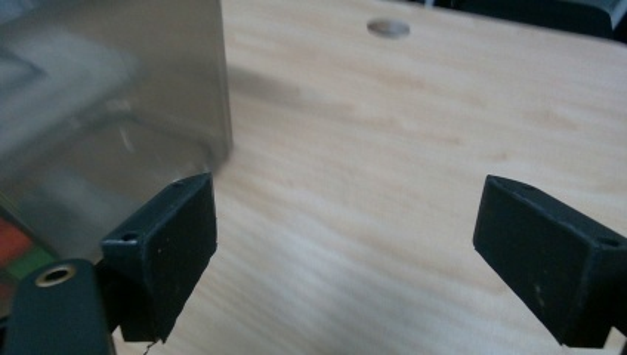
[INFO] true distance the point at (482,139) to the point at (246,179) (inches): 6.8
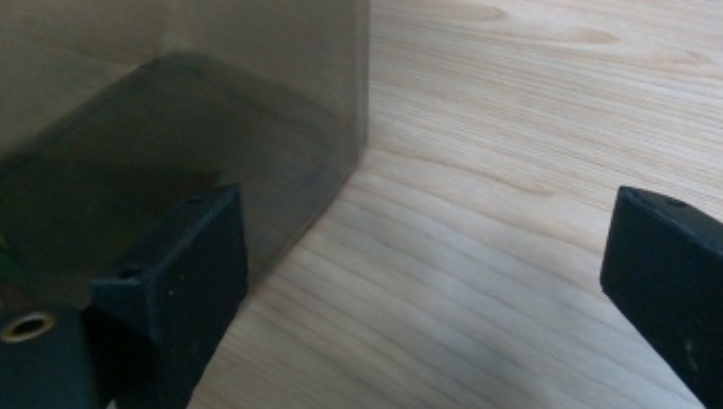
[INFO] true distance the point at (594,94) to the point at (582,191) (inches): 2.0
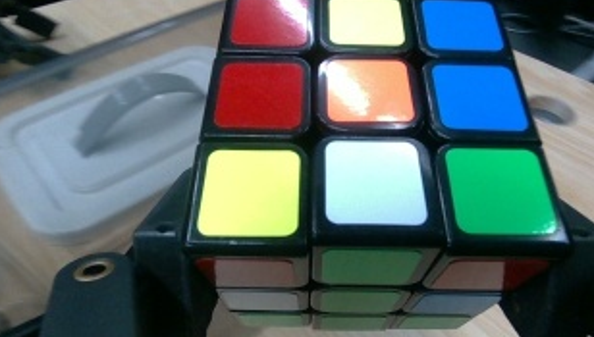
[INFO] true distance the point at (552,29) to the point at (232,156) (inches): 84.3
